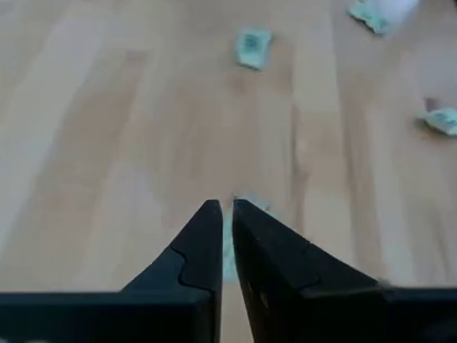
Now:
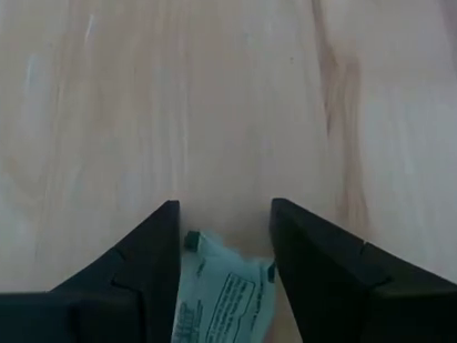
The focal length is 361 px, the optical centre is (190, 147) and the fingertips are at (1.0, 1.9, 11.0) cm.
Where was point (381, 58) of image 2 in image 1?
[317, 175]
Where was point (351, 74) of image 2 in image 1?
[303, 178]
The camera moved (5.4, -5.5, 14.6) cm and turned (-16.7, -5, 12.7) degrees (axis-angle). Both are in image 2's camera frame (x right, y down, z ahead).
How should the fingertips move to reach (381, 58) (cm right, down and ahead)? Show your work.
Same point in image 1: (317, 175)
Lens distortion: small
Corrected for the turn = (317, 175) rotated by (16.7, 5, -12.7) degrees = (350, 34)
Shift in x = 350 - 381 = -31 px
Pixels from centre = 350 - 190 = 160 px
Depth = (focal length * move right - pixels from centre * move ahead) / shift = (361 * 5.4 - 160 * 14.6) / (-31) = (1949.4 - 2336) / (-31) = -386.6 / (-31) = 12.5 cm
Right of the camera = (x - centre x) * depth / focal length = (381 - 190) * 12.5 / 361 = 6.6 cm
Down from the camera = (y - centre y) * depth / focal length = (58 - 147) * 12.5 / 361 = -3.1 cm
From the fingertips = (right, down, depth) - fingertips = (6.6, -3.1, 12.5) - (1.0, 1.9, 11.0) = (5.6, -5.0, 1.5) cm
Between the fingers? no
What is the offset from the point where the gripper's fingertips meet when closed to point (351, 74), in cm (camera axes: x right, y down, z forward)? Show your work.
Same point in image 1: (303, 178)
Lens distortion: small
Corrected for the turn = (303, 178) rotated by (16.7, 5, -12.7) degrees = (335, 40)
Shift in y = 40 - 74 = -34 px
Pixels from centre = 40 - 147 = -107 px
Depth = (focal length * move down - pixels from centre * move ahead) / shift = (361 * (-5.5) - (-107) * 14.6) / (-34) = (-1985.5 - (-1562.2)) / (-34) = -423.3 / (-34) = 12.5 cm
Right of the camera = (x - centre x) * depth / focal length = (351 - 190) * 12.5 / 361 = 5.6 cm
Down from the camera = (y - centre y) * depth / focal length = (74 - 147) * 12.5 / 361 = -2.5 cm
From the fingertips = (right, down, depth) - fingertips = (5.6, -2.5, 12.5) - (1.0, 1.9, 11.0) = (4.6, -4.4, 1.5) cm
Between the fingers? no
